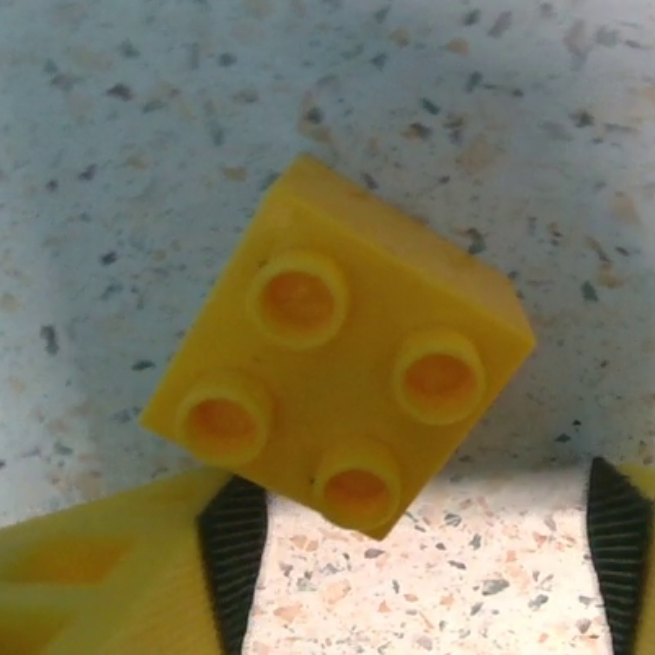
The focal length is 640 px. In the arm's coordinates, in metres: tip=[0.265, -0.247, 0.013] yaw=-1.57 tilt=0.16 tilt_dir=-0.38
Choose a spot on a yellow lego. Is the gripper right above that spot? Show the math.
Yellow lego: at (350, 345)
Where the gripper would land: (425, 484)
Gap right in the image ≈ -0.009 m
Gap up in the image ≈ 0.033 m
Image right, in the arm's axes = (cos(yaw), sin(yaw)) = (cos(-1.57), sin(-1.57)) = (0.001, -1.000)
Image up, in the arm's axes = (-sin(yaw), cos(yaw)) = (1.000, 0.001)
Move = gap right × image right + gap up × image up = -0.009 × (0.001, -1.000) + 0.033 × (1.000, 0.001) = (0.033, 0.009) m
New position = tip + move = (0.265, -0.247) + (0.033, 0.009) = (0.298, -0.238) m
Distance to move = √(0.033² + 0.009²) = 0.034 m
Lined up (within 0.02 m)? 0.034 ≥ 0.02, so no
